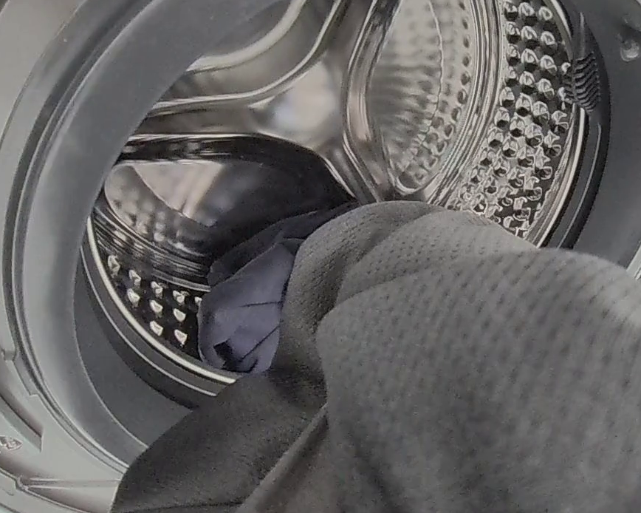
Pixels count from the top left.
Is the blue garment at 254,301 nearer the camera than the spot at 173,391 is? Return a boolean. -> false
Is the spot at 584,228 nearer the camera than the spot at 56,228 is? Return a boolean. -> false
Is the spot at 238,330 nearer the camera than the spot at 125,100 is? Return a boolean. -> false
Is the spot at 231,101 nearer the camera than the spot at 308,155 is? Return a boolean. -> true
